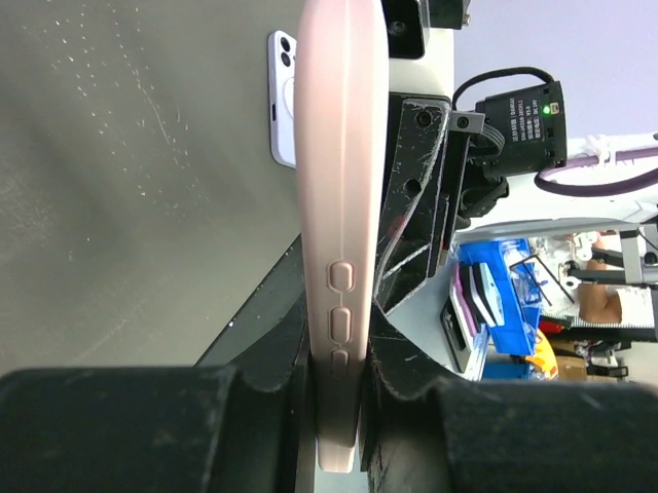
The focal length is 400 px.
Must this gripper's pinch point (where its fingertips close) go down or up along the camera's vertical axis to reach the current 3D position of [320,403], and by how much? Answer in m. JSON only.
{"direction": "down", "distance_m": 0.021}

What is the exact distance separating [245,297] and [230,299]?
0.02 metres

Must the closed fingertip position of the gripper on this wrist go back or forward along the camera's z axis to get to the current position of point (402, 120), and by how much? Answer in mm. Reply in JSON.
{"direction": "forward", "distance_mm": 44}

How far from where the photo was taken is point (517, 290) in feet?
3.07

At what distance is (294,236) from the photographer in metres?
0.45

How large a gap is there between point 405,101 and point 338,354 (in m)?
0.14

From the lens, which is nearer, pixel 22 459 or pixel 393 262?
pixel 22 459

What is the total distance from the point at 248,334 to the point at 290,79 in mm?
283

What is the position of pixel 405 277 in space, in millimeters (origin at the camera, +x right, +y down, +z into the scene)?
(40, 17, 225)

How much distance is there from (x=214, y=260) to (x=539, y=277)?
2.984ft

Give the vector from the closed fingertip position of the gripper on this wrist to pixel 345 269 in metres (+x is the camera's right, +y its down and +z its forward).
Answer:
(0.001, -0.015, -0.073)

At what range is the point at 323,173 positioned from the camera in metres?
0.07

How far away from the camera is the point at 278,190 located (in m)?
0.43

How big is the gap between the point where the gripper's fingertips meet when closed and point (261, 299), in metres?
0.26

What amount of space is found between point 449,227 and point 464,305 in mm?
592

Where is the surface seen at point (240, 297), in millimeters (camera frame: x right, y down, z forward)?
(-89, 47, 379)

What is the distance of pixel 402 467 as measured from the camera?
5.5 centimetres

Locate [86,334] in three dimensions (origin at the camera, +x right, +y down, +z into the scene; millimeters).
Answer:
(-168, 59, 270)

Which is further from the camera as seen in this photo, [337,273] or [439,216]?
[439,216]

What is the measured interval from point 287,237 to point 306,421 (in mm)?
361

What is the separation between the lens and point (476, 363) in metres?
0.85

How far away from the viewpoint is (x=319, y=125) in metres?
0.06

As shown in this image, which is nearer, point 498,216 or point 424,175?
point 424,175

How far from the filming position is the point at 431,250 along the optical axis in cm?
22.6

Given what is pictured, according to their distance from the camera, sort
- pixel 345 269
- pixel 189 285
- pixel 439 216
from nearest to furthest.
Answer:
pixel 345 269
pixel 439 216
pixel 189 285

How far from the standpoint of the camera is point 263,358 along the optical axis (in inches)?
3.27

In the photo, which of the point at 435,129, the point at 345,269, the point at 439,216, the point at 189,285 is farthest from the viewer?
the point at 189,285
